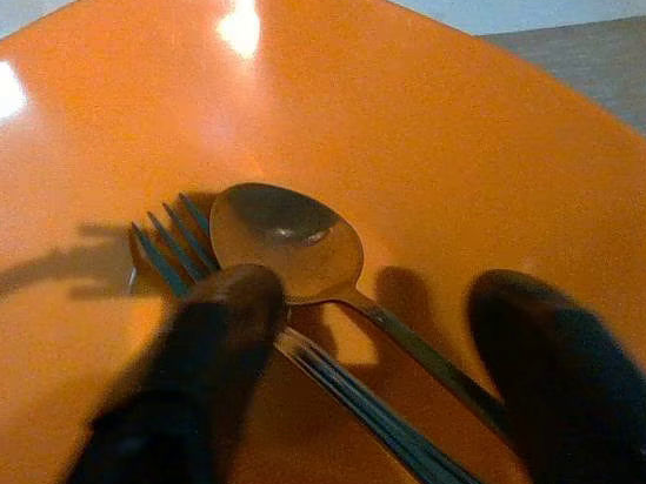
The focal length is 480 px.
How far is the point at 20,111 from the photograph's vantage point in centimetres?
12.2

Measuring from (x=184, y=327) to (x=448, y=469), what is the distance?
0.177ft

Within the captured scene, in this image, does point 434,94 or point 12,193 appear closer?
point 12,193

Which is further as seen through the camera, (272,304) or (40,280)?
(40,280)

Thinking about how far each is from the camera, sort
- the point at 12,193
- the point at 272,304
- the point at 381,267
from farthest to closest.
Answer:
the point at 381,267, the point at 12,193, the point at 272,304

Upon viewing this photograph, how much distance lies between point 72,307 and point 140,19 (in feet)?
0.273

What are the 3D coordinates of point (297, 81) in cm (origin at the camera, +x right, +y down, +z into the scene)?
(-0.8, -5.1, 15.2)

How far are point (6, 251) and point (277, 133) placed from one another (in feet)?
0.262

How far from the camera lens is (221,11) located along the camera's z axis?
0.146 metres

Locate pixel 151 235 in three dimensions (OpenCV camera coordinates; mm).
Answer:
(-48, -2, 136)

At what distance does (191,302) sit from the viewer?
0.258 feet

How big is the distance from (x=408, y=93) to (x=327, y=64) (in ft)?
0.090

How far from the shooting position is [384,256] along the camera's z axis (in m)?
0.145

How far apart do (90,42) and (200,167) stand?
0.144ft

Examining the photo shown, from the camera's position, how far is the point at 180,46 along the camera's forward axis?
0.144 m

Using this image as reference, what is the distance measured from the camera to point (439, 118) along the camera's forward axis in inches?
5.86

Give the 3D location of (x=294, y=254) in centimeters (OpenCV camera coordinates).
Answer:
(-0.8, 0.4, 14.5)

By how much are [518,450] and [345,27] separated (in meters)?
0.129

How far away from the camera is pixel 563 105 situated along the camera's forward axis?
13.9cm

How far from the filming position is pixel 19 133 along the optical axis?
0.121 m

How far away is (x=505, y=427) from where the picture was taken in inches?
3.50

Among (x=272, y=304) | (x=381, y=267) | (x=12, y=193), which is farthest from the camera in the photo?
(x=381, y=267)
